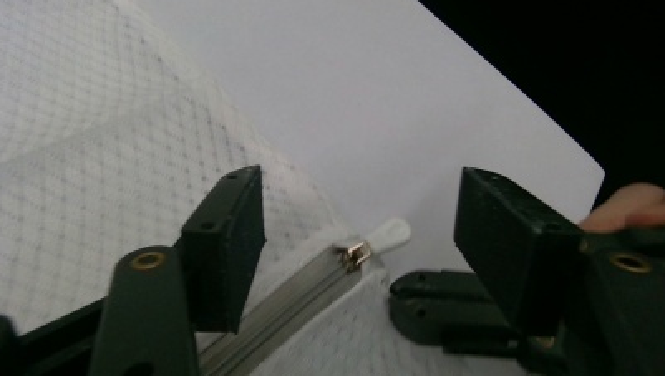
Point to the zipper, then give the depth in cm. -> (297,295), 12.6 cm
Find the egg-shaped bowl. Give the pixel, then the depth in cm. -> not visible
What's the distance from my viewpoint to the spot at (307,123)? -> roughly 20.0 cm
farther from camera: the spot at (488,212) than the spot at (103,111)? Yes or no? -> no
